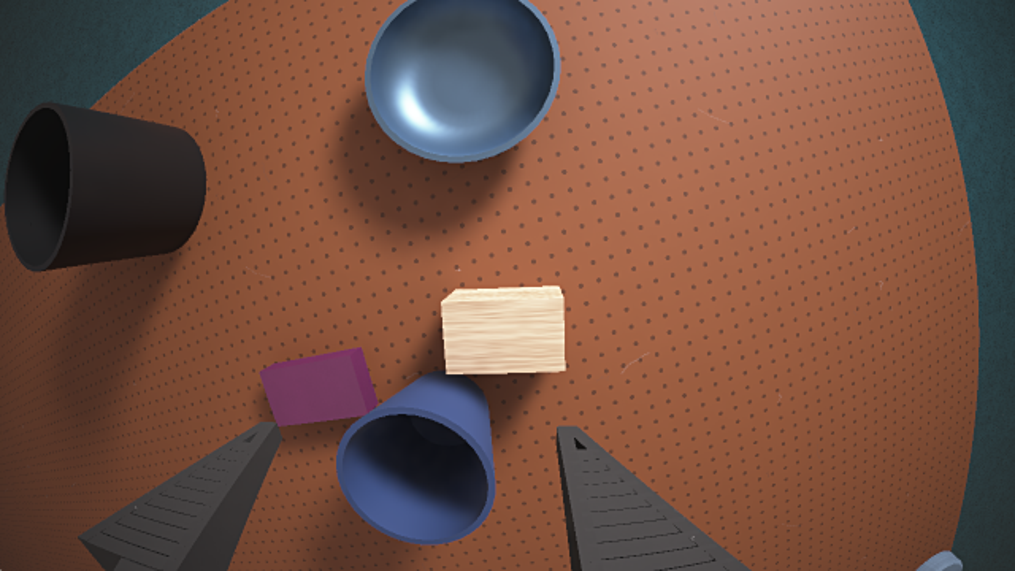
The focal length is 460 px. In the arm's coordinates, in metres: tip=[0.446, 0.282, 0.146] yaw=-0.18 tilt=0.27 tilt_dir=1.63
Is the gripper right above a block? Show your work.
Block: pixel (503, 330)
Where the gripper would land: (470, 332)
Error right in the picture ≈ 0.015 m
Error up in the picture ≈ 0.002 m
Picture right, in the arm's axes = (cos(yaw), sin(yaw)) = (cos(-0.18), sin(-0.18)) = (0.984, -0.179)
Picture up, in the arm's axes = (-sin(yaw), cos(yaw)) = (0.179, 0.984)
Move = error right × picture right + error up × picture up = 0.015 × (0.984, -0.179) + 0.002 × (0.179, 0.984) = (0.015, -0.001) m
New position = tip + move = (0.446, 0.282) + (0.015, -0.001) = (0.461, 0.281) m
Distance to move = √(0.015² + (-0.001)²) = 0.015 m
Lined up (within 0.02 m)? 0.015 < 0.02, so yes
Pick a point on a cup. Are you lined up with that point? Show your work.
Cup: pixel (422, 462)
Where the gripper would land: (470, 332)
Error right in the picture ≈ -0.031 m
Error up in the picture ≈ -0.075 m
Picture right, in the arm's axes = (cos(yaw), sin(yaw)) = (cos(-0.18), sin(-0.18)) = (0.984, -0.179)
Picture up, in the arm's axes = (-sin(yaw), cos(yaw)) = (0.179, 0.984)
Move = error right × picture right + error up × picture up = -0.031 × (0.984, -0.179) + (-0.075) × (0.179, 0.984) = (-0.044, -0.068) m
New position = tip + move = (0.446, 0.282) + (-0.044, -0.068) = (0.402, 0.214) m
Distance to move = √((-0.044)² + (-0.068)²) = 0.081 m
Lined up (within 0.02 m)? 0.081 ≥ 0.02, so no
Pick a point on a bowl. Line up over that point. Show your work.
Bowl: pixel (462, 76)
Where the gripper would land: (470, 332)
Error right in the picture ≈ -0.006 m
Error up in the picture ≈ 0.127 m
Picture right, in the arm's axes = (cos(yaw), sin(yaw)) = (cos(-0.18), sin(-0.18)) = (0.984, -0.179)
Picture up, in the arm's axes = (-sin(yaw), cos(yaw)) = (0.179, 0.984)
Move = error right × picture right + error up × picture up = -0.006 × (0.984, -0.179) + 0.127 × (0.179, 0.984) = (0.017, 0.126) m
New position = tip + move = (0.446, 0.282) + (0.017, 0.126) = (0.463, 0.408) m
Distance to move = √(0.017² + 0.126²) = 0.127 m
Already lined up (within 0.02 m)? 0.127 ≥ 0.02, so no
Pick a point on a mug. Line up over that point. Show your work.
Mug: pixel (111, 187)
Where the gripper would land: (470, 332)
Error right in the picture ≈ -0.173 m
Error up in the picture ≈ 0.079 m
Picture right, in the arm's axes = (cos(yaw), sin(yaw)) = (cos(-0.18), sin(-0.18)) = (0.984, -0.179)
Picture up, in the arm's axes = (-sin(yaw), cos(yaw)) = (0.179, 0.984)
Move = error right × picture right + error up × picture up = -0.173 × (0.984, -0.179) + 0.079 × (0.179, 0.984) = (-0.156, 0.109) m
New position = tip + move = (0.446, 0.282) + (-0.156, 0.109) = (0.290, 0.391) m
Distance to move = √((-0.156)² + 0.109²) = 0.190 m
Already lined up (within 0.02 m)? 0.190 ≥ 0.02, so no
